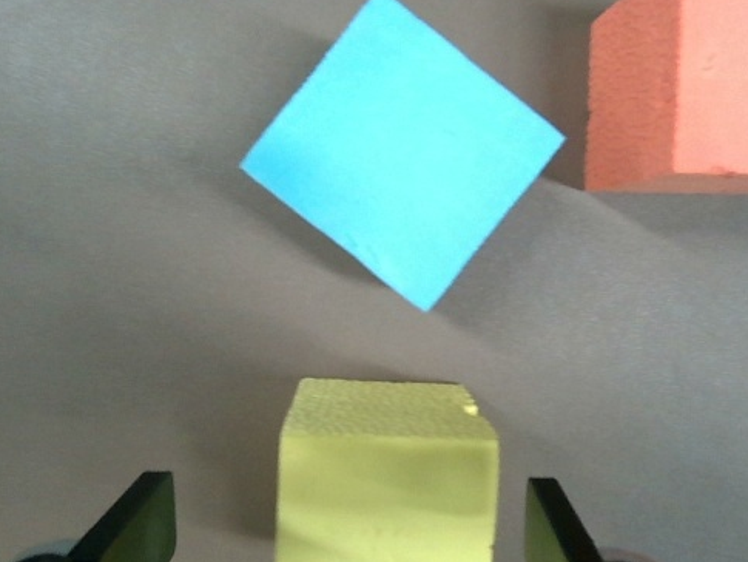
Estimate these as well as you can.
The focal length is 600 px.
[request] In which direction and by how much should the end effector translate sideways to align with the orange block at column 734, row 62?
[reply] 100 mm to the right
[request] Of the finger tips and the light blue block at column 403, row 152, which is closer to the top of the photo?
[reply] the light blue block at column 403, row 152
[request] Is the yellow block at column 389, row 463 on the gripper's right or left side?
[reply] right
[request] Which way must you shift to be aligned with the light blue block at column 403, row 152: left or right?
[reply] right
